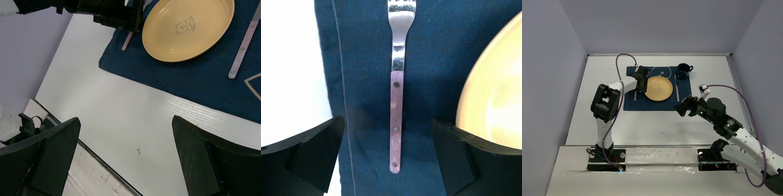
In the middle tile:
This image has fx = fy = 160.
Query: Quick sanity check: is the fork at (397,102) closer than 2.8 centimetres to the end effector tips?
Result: yes
